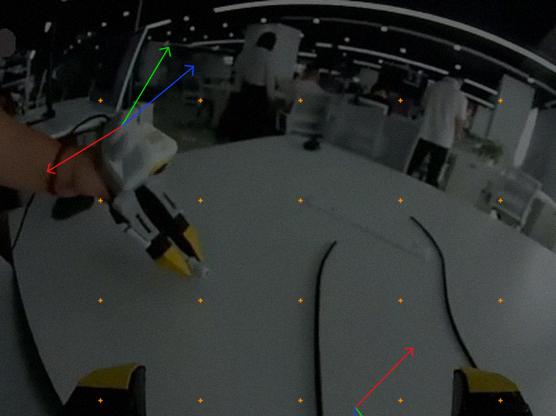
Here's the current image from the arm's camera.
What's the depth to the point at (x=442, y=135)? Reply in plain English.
It's 224.7 centimetres away.

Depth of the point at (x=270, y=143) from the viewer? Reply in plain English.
106.1 centimetres or so.

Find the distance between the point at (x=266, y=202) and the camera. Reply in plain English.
That's 58.9 centimetres.

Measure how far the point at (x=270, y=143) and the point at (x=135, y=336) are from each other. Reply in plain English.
Roughly 90.8 centimetres in a straight line.

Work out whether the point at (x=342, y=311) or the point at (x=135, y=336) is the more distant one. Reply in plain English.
That's the point at (x=342, y=311).

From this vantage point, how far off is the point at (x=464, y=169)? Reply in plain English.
265.3 centimetres, roughly.

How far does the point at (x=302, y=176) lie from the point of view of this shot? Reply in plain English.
Estimated at 77.3 centimetres.

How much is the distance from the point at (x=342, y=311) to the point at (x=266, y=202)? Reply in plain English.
It's about 31.1 centimetres.

